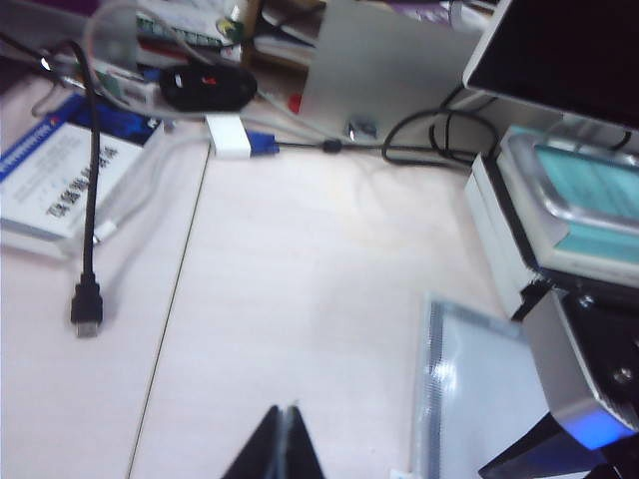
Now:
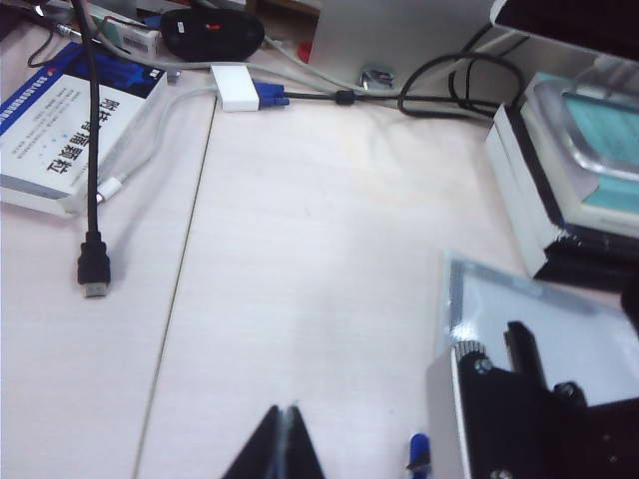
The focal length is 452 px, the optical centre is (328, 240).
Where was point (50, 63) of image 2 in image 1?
[53, 113]
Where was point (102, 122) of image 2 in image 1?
[101, 169]
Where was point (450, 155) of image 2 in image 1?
[431, 200]
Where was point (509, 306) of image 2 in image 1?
[487, 347]
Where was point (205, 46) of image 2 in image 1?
[200, 98]
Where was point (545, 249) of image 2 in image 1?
[521, 292]
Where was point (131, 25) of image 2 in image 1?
[132, 79]
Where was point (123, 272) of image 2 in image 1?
[115, 312]
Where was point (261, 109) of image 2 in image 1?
[252, 156]
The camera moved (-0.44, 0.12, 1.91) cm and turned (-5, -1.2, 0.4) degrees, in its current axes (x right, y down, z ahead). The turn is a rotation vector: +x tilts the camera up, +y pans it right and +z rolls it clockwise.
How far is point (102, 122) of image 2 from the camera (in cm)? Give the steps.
In image 1: (101, 169)
Lens distortion: small
With the camera's turn undone = (101, 169) rotated by (5, 1.2, -0.4) degrees = (108, 130)
Disparity in y = 130 - 122 = 8 px, too small to triangulate
Depth ≈ 38.1 cm
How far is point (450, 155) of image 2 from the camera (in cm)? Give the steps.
In image 1: (431, 200)
Lens distortion: small
With the camera's turn undone = (431, 200) rotated by (5, 1.2, -0.4) degrees = (442, 159)
Disparity in x = 442 - 450 = -8 px, too small to triangulate
Depth ≈ 52.0 cm
